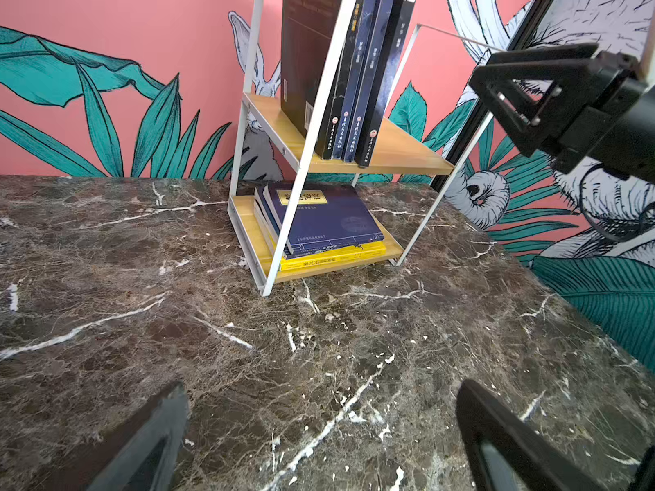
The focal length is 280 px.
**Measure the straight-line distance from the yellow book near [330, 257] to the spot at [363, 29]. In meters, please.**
Looks like 0.286 meters.

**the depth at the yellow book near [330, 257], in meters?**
Close to 0.447 meters.

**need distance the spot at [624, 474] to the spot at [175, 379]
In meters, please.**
Roughly 0.592 meters.

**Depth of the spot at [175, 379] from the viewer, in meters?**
Looks like 0.296 meters.

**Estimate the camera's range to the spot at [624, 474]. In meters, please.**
It's roughly 0.393 meters from the lens.

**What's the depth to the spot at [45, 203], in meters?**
That's 0.405 meters.

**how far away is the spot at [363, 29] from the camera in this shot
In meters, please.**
Maybe 0.243 meters.

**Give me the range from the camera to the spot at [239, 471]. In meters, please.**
Approximately 0.256 meters.

